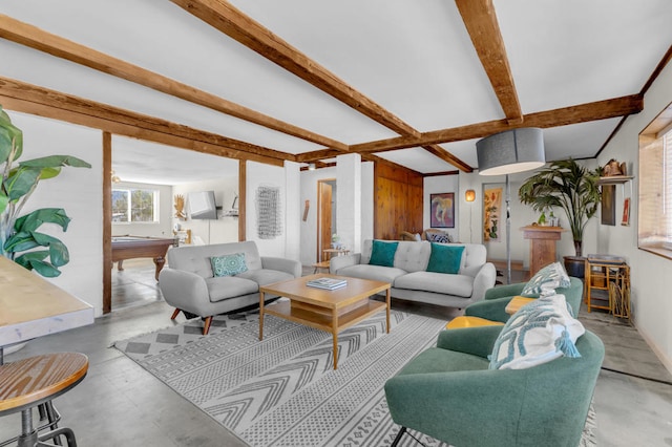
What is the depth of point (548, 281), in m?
2.084
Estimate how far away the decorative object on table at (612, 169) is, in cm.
352.9
